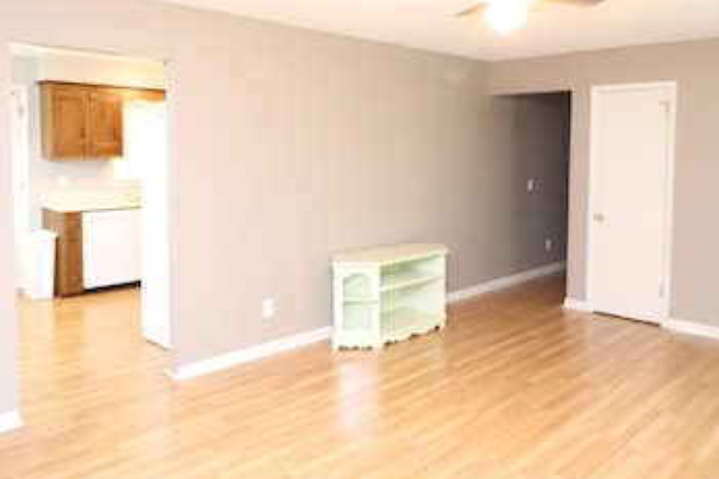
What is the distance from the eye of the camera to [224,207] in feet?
14.1

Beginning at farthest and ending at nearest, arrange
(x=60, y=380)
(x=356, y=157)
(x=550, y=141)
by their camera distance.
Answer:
(x=550, y=141)
(x=356, y=157)
(x=60, y=380)

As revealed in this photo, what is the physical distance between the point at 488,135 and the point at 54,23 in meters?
4.37

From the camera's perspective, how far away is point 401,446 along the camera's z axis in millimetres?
3320

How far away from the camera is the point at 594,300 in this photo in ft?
19.4

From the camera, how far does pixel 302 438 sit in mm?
3413

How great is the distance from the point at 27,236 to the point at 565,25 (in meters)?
5.33

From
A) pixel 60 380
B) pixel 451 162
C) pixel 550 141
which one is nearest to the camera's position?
pixel 60 380

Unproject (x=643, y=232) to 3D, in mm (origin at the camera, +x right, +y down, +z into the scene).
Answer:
(2529, -79, 5511)

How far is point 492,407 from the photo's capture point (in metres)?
3.81

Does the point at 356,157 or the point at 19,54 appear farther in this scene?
the point at 19,54

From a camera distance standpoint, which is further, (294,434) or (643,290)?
(643,290)

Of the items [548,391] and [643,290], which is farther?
[643,290]

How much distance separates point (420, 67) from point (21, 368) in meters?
4.00

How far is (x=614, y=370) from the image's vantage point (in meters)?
4.43

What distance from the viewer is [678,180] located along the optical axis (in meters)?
5.20

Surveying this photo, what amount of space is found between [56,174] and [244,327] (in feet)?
11.6

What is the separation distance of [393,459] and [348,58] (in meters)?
3.12

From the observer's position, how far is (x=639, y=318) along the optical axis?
562 centimetres

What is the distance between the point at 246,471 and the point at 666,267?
4.04 metres

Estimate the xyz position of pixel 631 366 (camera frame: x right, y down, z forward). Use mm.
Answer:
(1945, 893, 4513)

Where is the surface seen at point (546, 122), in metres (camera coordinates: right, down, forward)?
(2.23, -1.40, 7.26)

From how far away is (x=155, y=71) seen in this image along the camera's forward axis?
6.86 m
